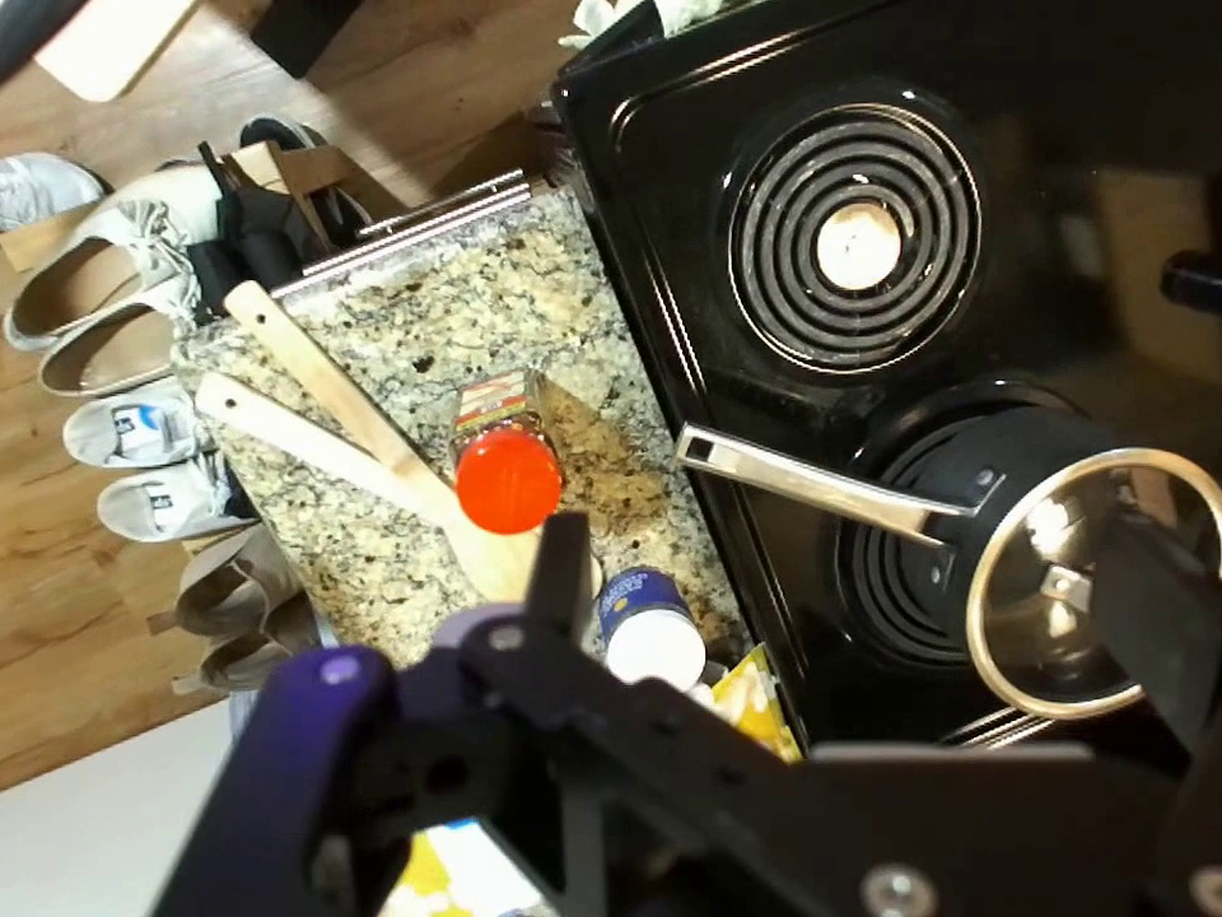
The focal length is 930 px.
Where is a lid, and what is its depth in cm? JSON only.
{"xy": [507, 475], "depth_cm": 49.7}
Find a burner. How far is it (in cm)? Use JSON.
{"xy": [857, 205], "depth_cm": 56.9}
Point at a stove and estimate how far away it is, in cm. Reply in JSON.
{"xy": [903, 182], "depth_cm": 57.0}
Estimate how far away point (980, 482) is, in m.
0.552
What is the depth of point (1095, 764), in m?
0.097
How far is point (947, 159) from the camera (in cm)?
57.7
